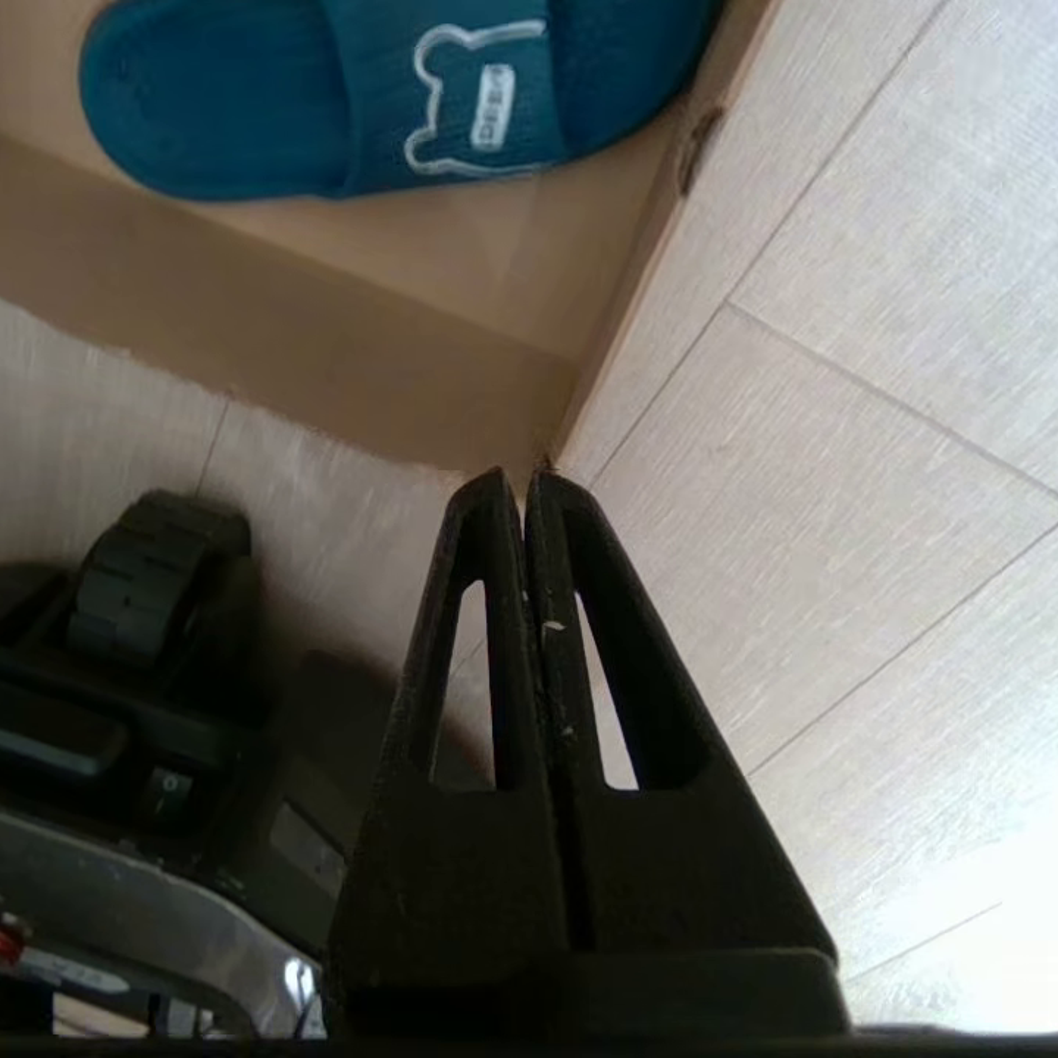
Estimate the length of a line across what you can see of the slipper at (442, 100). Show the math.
Physical size ≈ 25.4 cm
Edges: (83, 100), (667, 100)
Apparent size = 667 − 83 = 584 px
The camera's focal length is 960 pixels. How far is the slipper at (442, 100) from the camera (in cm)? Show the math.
Depth = focal length × physical size / apparent size = 960 × 25.4 / 584 = 41.8 cm
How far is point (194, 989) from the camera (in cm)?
41.8
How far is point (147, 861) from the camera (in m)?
0.383
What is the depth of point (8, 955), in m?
0.455
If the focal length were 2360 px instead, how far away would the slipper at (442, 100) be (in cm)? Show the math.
Depth = focal length × physical size / apparent size = 2360 × 25.4 / 584 = 102.6 cm
